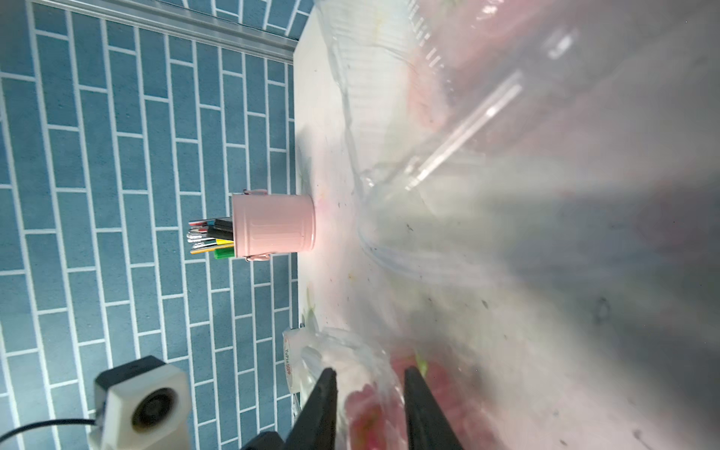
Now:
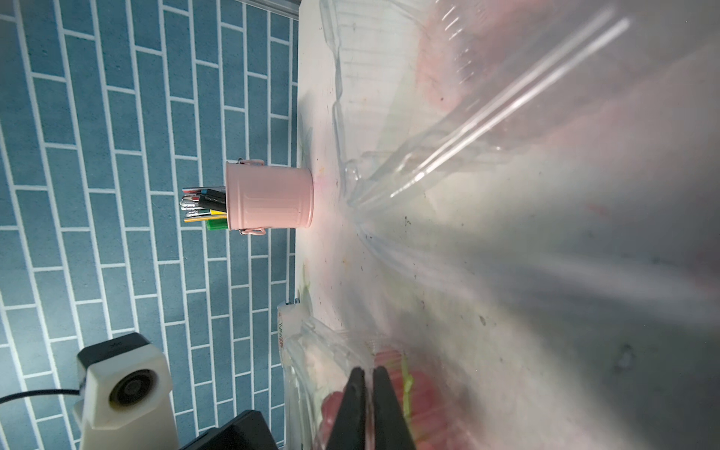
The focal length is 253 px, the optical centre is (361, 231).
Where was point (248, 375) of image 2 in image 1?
[253, 410]
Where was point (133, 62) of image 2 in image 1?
[142, 109]
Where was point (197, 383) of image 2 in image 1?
[200, 422]
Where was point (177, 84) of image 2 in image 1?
[182, 127]
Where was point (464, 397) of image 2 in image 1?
[476, 377]
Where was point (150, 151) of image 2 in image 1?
[156, 189]
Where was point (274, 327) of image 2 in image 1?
[279, 356]
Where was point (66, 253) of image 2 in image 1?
[72, 294]
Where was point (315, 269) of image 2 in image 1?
[321, 290]
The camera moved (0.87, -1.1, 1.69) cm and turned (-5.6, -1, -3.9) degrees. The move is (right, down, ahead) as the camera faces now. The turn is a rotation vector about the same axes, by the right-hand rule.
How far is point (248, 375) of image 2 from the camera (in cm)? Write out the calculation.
Same point in image 1: (253, 410)
Lens distortion: small, but non-square pixels can throw off triangulation
Depth ≈ 61.7 cm
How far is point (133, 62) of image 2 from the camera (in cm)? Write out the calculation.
Same point in image 1: (142, 109)
Lens distortion: small, but non-square pixels can throw off triangulation
Depth ≈ 40.6 cm
